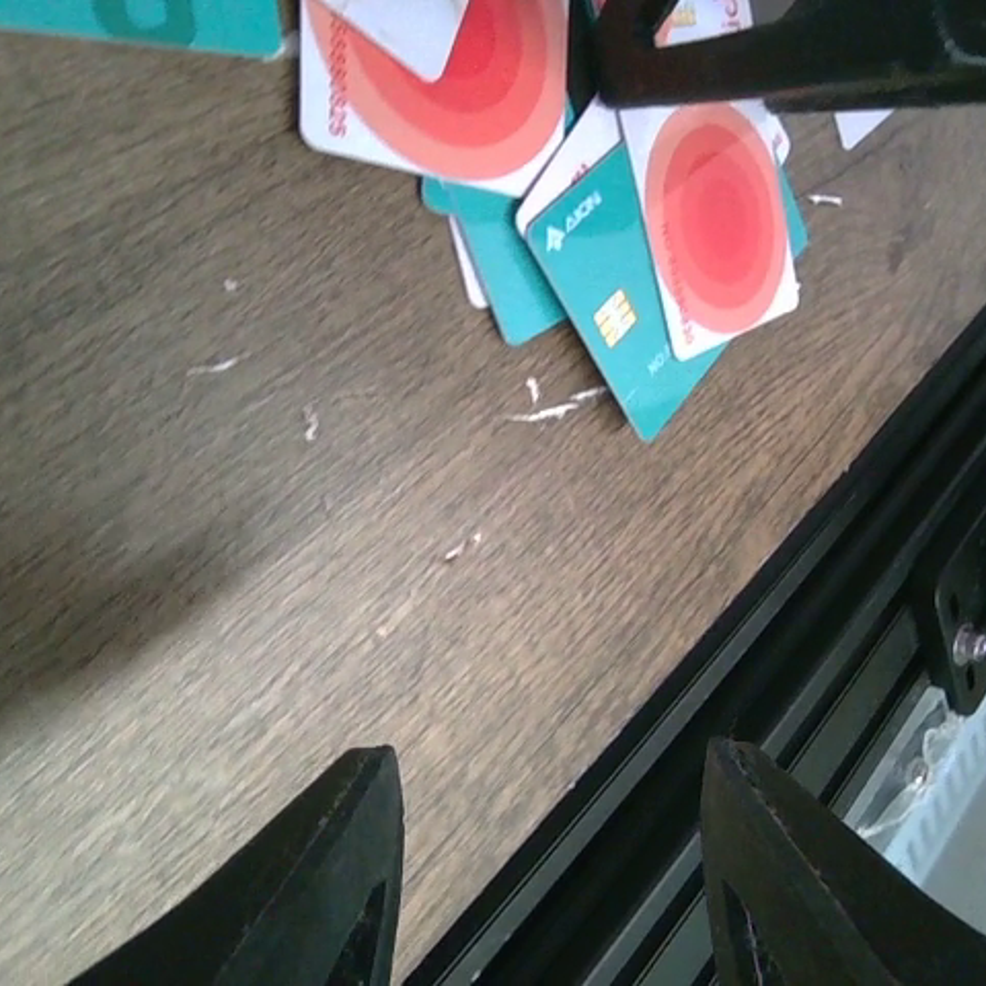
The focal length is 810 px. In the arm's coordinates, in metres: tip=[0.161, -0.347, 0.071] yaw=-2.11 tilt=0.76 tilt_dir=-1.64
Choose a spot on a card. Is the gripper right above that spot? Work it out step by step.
Card: at (483, 128)
Spot straight below the gripper: (324, 665)
Error right in the picture ≈ 0.032 m
Error up in the picture ≈ 0.096 m
Picture right, in the arm's axes = (cos(yaw), sin(yaw)) = (cos(-2.11), sin(-2.11)) = (-0.513, -0.858)
Picture up, in the arm's axes = (-sin(yaw), cos(yaw)) = (0.858, -0.513)
Move = error right × picture right + error up × picture up = 0.032 × (-0.513, -0.858) + 0.096 × (0.858, -0.513) = (0.066, -0.077) m
Target = tip + move = (0.161, -0.347) + (0.066, -0.077) = (0.227, -0.424) m
Distance to move = √(0.066² + (-0.077)²) = 0.101 m
Lined up (within 0.02 m)? 0.101 ≥ 0.02, so no
